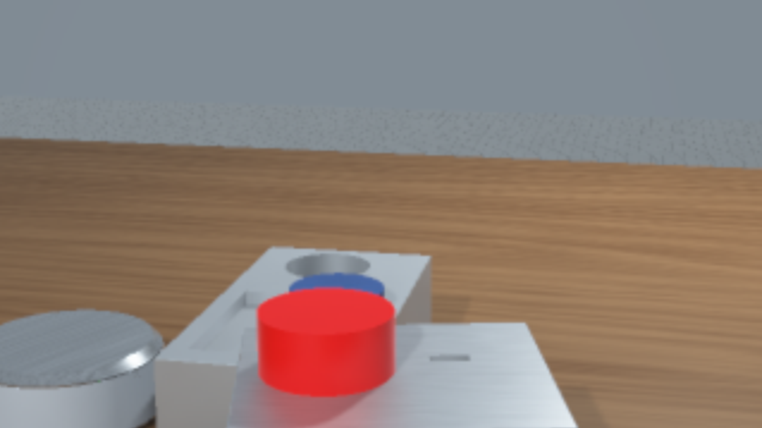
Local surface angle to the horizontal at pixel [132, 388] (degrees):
90
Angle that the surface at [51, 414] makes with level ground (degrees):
90
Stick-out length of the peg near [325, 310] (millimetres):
19
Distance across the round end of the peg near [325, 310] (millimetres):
43
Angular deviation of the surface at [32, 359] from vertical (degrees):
90
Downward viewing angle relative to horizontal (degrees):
15
